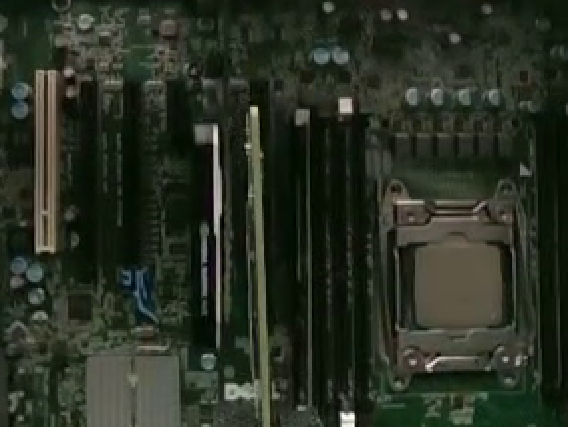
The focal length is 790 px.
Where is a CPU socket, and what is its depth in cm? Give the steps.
Pixel: (453, 300)
Edges: (453, 201), (453, 372)
Span in pixels = 372 - 201 = 171 px
Physical span: about 8.3 cm
Depth = focal length * physical span / span in pixels = 790 * 8.3 / 171 = 38.3 cm
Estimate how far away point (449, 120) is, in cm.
39.1
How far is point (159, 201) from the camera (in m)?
0.38
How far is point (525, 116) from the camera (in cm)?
39.3
